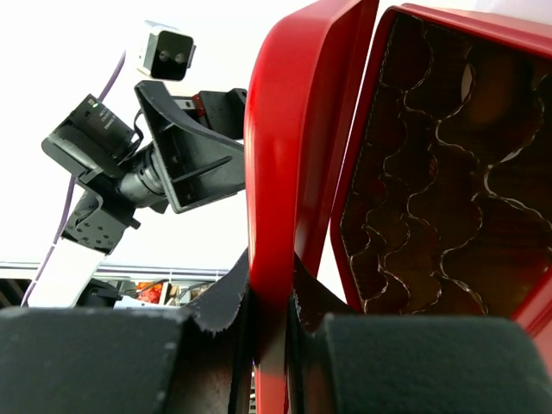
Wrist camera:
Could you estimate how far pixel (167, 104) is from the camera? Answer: about 0.251 m
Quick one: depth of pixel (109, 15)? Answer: about 0.523 m
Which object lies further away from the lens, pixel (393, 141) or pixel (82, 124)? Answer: pixel (82, 124)
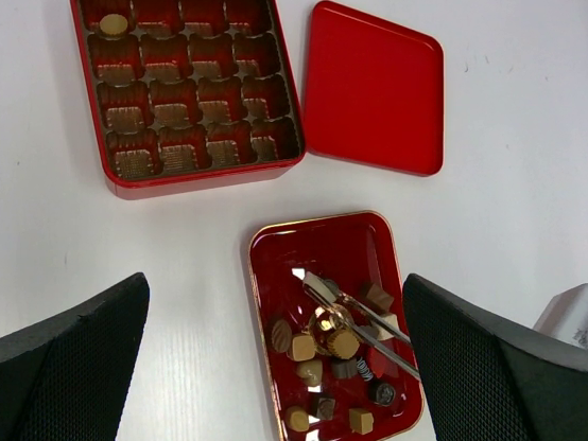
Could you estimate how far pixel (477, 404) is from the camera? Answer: about 0.094 m
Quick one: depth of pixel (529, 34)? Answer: about 0.625 m
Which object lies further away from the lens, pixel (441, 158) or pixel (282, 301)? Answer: pixel (441, 158)
